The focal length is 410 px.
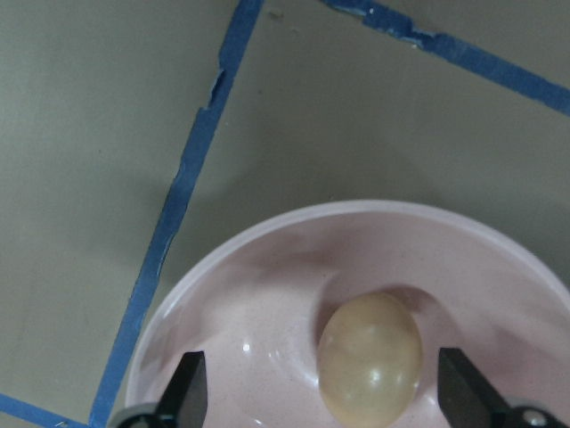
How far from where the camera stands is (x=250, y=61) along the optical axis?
175mm

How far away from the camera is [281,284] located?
185 mm

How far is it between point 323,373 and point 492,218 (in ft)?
0.332

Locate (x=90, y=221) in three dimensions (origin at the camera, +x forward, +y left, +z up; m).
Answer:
(0.189, 0.091, -0.004)

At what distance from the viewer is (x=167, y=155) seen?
18.3 centimetres

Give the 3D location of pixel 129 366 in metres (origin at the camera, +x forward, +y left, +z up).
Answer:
(0.201, 0.078, -0.075)

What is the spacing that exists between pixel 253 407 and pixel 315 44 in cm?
16.4

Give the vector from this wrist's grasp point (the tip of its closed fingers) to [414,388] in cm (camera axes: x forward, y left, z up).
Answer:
(0.6, -3.9, -1.3)

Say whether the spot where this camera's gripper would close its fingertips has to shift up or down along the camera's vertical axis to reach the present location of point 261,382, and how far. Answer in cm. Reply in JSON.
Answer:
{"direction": "down", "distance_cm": 2.0}

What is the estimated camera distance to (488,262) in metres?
0.167

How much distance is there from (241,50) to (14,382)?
195 mm

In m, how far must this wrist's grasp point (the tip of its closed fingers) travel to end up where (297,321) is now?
0.032

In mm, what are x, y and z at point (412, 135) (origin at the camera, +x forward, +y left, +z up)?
(180, -54, 34)

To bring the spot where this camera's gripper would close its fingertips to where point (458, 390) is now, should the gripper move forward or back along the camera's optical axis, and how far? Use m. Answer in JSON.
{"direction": "back", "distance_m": 0.031}

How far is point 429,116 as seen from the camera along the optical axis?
0.584 ft

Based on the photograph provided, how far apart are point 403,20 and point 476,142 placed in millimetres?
60

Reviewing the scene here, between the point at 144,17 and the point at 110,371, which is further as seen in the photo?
the point at 110,371

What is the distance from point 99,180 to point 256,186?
0.232 feet

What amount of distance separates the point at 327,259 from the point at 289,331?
39 millimetres

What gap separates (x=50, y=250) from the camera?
19.1 centimetres

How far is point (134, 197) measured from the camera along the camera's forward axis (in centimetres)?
18.6

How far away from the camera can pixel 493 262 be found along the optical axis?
0.166 m

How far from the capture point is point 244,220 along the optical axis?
0.187 m
